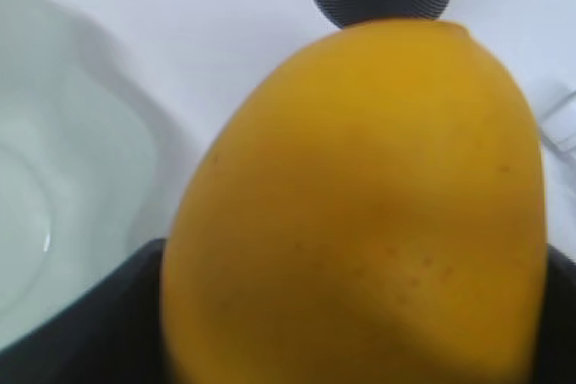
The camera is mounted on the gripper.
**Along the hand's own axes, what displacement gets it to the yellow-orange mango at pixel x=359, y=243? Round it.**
0.00 m to the right, 0.03 m up, 0.03 m back

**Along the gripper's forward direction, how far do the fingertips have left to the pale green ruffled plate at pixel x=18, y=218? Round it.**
About 0.14 m

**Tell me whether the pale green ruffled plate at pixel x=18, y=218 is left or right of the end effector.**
Left

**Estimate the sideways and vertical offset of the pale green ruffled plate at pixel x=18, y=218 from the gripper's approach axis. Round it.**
0.15 m to the left, 0.07 m down

